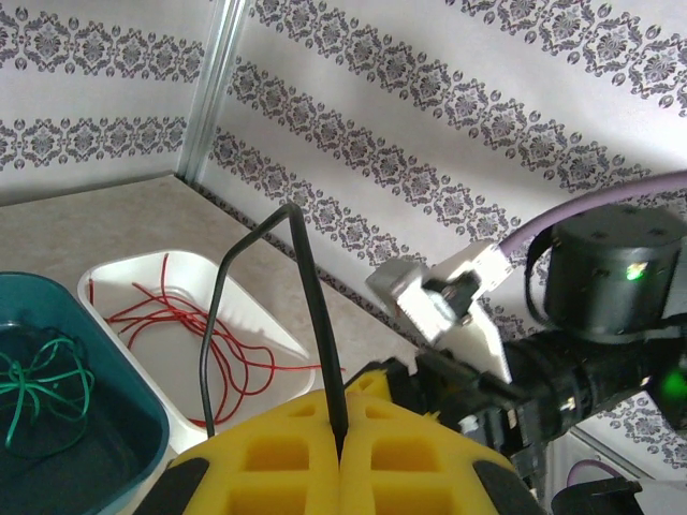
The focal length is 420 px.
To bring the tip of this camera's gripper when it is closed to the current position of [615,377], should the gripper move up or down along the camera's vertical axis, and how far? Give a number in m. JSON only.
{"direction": "down", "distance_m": 0.033}

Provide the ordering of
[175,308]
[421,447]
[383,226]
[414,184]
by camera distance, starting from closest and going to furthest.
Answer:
1. [421,447]
2. [175,308]
3. [414,184]
4. [383,226]

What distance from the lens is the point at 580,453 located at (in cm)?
61.6

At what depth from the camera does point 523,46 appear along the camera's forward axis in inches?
21.37

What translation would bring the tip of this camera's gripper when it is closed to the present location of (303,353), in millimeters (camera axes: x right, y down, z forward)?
(-37, 67, 370)

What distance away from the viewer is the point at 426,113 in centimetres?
62.3

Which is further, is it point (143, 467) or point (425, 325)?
point (143, 467)

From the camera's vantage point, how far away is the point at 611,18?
0.495 metres

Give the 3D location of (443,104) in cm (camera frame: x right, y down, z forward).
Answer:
(15.6, -22.6, 60.9)

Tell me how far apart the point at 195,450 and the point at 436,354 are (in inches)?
7.83

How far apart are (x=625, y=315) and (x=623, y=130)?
41.7cm

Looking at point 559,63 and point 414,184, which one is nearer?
point 559,63

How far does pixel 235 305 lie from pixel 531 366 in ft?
1.181

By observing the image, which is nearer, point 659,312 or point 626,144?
point 659,312

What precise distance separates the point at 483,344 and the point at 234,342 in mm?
351

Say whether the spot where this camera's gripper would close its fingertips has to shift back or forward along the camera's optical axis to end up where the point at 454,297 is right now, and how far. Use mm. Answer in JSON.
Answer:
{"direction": "forward", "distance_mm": 109}

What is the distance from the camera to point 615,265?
8.06 inches

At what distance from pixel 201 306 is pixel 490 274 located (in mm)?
419

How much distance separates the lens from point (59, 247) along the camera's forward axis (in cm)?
52.7

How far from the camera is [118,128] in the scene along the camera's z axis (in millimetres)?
663

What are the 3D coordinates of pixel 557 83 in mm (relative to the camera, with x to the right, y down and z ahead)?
(285, -229, 538)

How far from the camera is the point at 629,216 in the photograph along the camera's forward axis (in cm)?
22.6

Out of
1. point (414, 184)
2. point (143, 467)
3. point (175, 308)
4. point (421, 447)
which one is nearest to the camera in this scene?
point (421, 447)

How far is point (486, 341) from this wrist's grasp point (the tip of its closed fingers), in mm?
140

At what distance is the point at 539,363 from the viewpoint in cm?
23.5

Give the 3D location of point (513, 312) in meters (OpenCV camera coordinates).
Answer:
(0.275, 0.080, 0.654)

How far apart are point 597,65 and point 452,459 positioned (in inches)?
23.92
